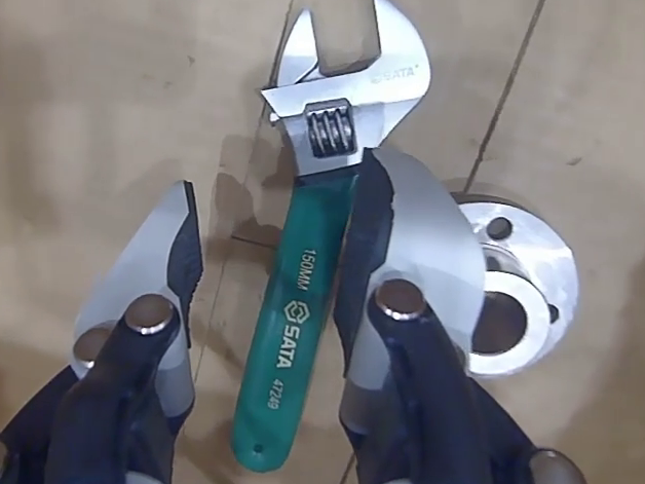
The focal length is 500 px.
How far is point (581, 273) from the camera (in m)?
0.142
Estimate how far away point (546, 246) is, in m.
0.134
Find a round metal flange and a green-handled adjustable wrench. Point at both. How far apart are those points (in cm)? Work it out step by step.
Round metal flange: at (532, 286), depth: about 12.4 cm
Green-handled adjustable wrench: at (336, 116), depth: about 13.1 cm
Difference in the image plane: about 6.7 cm
Depth difference = 13.1 - 12.4 = 0.7 cm
Total distance = sqrt(difference in the image plane^2 + depth difference^2) = sqrt(6.7^2 + 0.7^2) = 6.7 cm
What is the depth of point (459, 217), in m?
0.100
